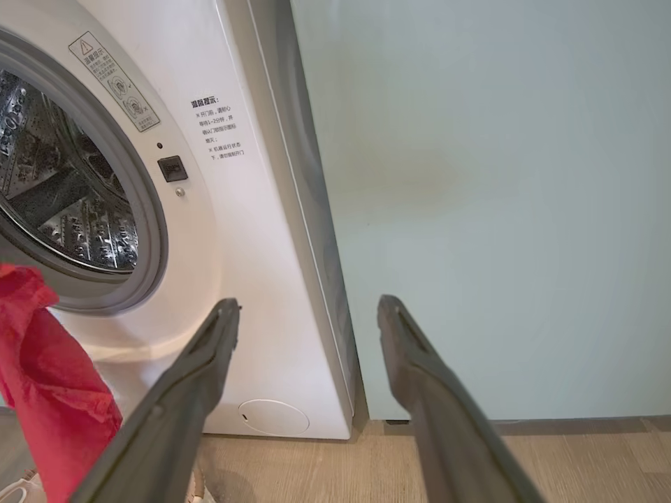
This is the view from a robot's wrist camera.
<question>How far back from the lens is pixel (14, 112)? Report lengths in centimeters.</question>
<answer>50cm.</answer>
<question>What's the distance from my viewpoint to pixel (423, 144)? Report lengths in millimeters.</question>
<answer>263mm.</answer>
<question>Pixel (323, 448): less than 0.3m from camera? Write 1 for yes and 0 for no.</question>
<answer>0</answer>
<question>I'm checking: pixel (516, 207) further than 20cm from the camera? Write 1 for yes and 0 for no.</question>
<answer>1</answer>
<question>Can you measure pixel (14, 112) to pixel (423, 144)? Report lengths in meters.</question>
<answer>0.66m.</answer>
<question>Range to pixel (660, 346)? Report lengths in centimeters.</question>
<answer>38cm.</answer>
